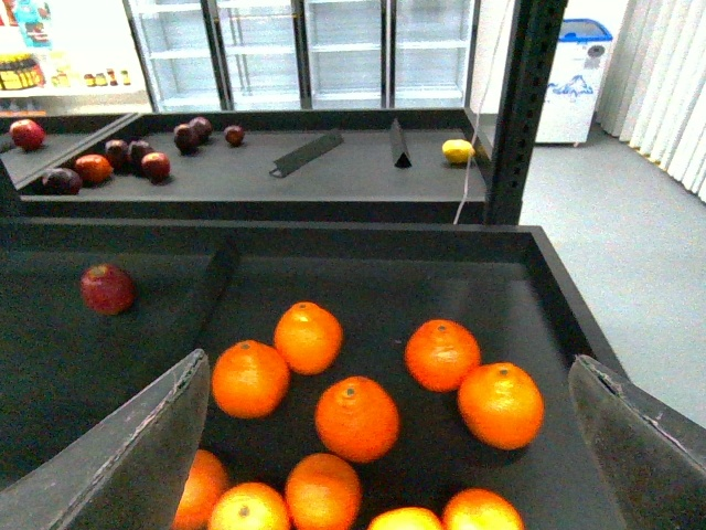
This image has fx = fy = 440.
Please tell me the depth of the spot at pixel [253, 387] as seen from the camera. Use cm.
It's roughly 52.8 centimeters from the lens.

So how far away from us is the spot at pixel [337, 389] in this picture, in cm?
It's about 50.2 centimeters away.

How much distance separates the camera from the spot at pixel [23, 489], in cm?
Approximately 6.1 centimeters.

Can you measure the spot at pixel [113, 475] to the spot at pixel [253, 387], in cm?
Close to 48.2 centimeters.

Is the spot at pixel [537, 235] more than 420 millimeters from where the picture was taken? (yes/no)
yes

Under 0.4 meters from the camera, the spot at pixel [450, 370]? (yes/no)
no

